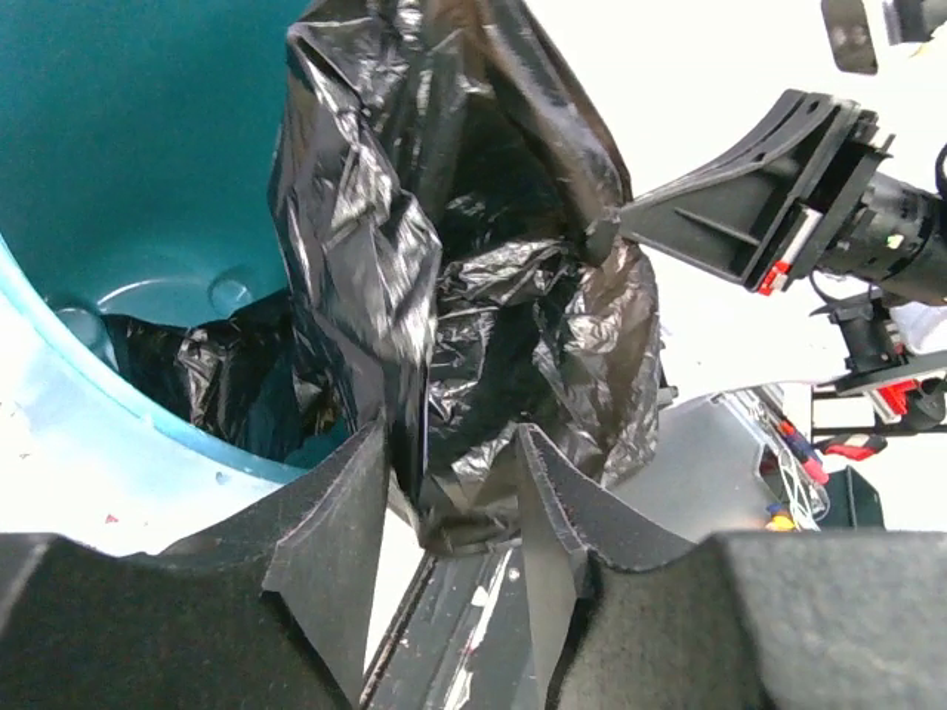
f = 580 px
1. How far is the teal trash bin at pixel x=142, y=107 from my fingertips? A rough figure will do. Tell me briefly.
26 centimeters from the fingertips.
